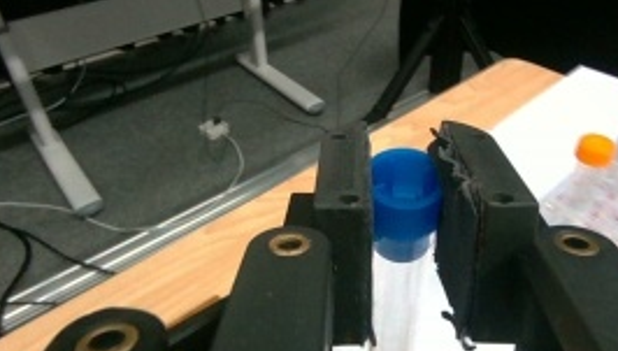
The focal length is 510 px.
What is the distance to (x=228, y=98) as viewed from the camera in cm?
178.7

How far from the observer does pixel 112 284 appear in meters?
0.407

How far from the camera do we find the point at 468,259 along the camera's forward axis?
0.076m

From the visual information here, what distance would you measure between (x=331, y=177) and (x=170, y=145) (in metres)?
1.574

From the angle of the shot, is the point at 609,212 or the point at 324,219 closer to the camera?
the point at 324,219

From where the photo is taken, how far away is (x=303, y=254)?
0.222ft

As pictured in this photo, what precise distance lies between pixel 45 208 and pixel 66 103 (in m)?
0.539

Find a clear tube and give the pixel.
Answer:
(396,333)

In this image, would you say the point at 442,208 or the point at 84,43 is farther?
the point at 84,43

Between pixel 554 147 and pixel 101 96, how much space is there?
1.692m

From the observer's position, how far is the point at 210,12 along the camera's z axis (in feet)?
5.613

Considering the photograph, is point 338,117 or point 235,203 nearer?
point 235,203

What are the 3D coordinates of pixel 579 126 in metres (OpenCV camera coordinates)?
(0.284, -0.051, 0.502)

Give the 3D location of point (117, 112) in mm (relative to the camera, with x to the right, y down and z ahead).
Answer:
(-644, -215, 1769)

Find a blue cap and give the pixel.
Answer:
(405,205)

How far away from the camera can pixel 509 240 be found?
0.071 metres

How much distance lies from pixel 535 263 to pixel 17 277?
1.368m

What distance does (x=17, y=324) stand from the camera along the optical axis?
1.129m

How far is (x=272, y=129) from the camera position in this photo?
1626 mm
